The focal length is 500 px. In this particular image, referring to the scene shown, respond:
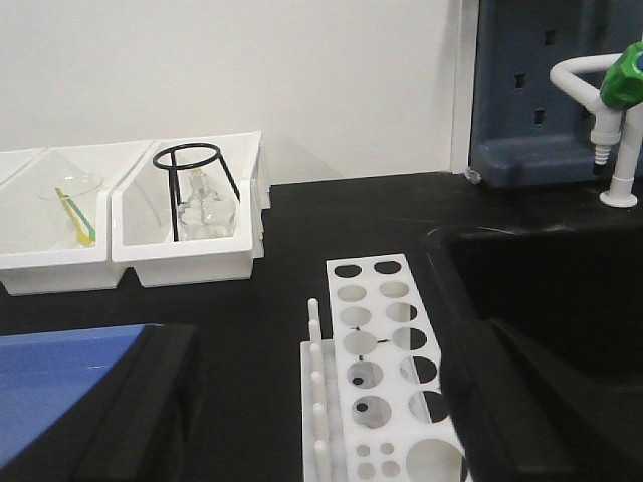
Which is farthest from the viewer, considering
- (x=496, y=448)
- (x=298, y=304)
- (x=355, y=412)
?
(x=298, y=304)

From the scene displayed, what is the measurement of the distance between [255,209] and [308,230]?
0.346 ft

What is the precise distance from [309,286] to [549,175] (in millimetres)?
369

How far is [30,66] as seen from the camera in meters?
0.728

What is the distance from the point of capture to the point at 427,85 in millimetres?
740

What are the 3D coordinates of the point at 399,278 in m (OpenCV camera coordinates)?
(0.062, 0.040, 0.399)

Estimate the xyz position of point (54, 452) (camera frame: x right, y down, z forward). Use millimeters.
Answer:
(-37, 31, 71)

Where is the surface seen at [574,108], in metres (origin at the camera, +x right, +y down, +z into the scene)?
(0.361, -0.172, 0.726)

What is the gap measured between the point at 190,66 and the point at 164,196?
197mm

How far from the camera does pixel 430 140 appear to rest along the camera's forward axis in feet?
2.564

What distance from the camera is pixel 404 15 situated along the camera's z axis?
2.273 ft

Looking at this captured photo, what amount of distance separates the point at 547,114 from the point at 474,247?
25.4cm

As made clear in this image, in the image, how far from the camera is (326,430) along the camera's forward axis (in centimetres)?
32.6

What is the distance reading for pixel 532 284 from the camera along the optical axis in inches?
25.69

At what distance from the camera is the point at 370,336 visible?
0.345 m

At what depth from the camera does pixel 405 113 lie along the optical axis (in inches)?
29.95

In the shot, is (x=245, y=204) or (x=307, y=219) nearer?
(x=245, y=204)

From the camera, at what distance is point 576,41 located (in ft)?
2.233

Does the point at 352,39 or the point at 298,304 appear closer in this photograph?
the point at 298,304

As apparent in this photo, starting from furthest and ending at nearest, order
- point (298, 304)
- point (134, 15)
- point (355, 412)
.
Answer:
point (134, 15) → point (298, 304) → point (355, 412)

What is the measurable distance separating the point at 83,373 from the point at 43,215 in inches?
10.97

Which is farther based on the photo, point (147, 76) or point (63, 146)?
point (63, 146)

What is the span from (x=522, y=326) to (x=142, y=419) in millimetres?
680
